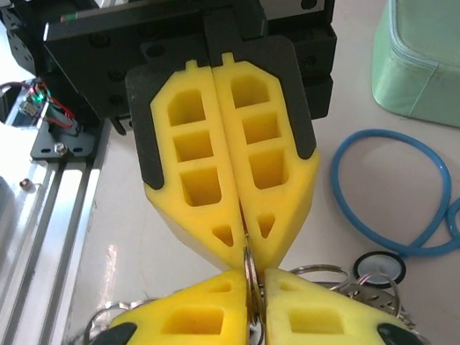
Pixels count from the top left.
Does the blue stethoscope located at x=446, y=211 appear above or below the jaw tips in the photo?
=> In the photo, the blue stethoscope located at x=446, y=211 is above the jaw tips.
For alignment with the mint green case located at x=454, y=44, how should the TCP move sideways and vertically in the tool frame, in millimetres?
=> Correction is 232 mm to the right and 16 mm up.
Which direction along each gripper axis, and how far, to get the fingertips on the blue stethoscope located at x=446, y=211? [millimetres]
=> The fingertips will meet the blue stethoscope located at x=446, y=211 after a gripper-frame move of 204 mm to the right, 140 mm down and 238 mm forward.
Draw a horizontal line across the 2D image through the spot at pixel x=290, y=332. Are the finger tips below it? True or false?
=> False.
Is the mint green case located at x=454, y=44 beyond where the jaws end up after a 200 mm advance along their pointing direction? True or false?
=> True
